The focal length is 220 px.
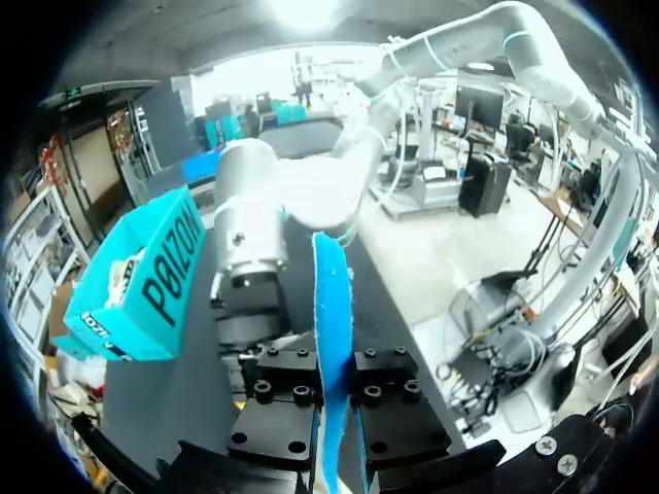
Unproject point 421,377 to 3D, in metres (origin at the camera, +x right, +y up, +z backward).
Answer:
(0.127, -0.183, -0.264)

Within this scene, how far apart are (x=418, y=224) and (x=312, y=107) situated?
2530mm

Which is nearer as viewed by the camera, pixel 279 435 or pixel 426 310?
pixel 279 435

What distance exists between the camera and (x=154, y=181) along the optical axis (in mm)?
1066

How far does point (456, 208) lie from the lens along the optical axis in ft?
6.488

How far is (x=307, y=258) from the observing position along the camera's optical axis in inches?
18.18

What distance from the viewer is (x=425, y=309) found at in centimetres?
115.3

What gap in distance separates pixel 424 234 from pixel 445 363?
112.4 cm

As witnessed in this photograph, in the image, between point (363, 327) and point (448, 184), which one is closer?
point (363, 327)

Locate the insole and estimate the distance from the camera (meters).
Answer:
[332,329], 0.084 meters

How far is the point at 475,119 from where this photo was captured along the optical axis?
1393 millimetres

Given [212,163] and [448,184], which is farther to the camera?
[448,184]

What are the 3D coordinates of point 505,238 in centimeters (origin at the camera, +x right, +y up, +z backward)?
(163.4, 13.7, -162.6)

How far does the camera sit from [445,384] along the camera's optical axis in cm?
74.7

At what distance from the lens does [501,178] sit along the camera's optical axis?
5.156ft

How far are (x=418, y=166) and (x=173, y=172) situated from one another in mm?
1969

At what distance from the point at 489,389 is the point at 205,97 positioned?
17.141 ft

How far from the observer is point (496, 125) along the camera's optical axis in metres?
1.214
